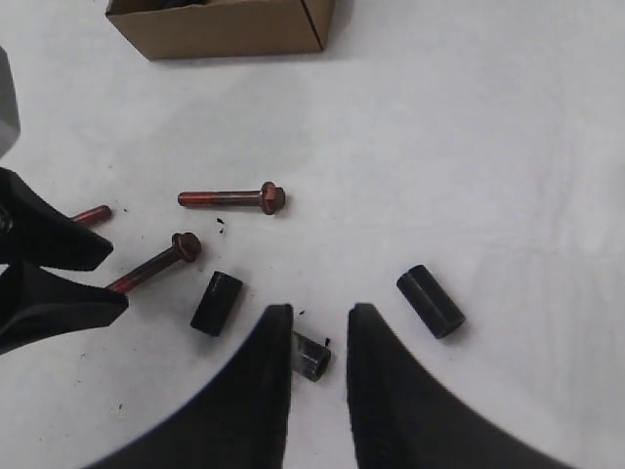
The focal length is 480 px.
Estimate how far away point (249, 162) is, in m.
0.311
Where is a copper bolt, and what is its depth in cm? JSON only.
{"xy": [270, 197], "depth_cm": 28.1}
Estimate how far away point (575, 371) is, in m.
0.217
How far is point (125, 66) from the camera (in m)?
0.376
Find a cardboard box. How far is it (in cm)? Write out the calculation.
Pixel: (220, 28)
Edge pixels: (118, 29), (328, 29)
Span in pixels = 328 − 118 = 210 px
Physical span ≈ 15.2 cm
Depth = focal length × physical span / span in pixels = 480 × 15.2 / 210 = 34.7 cm
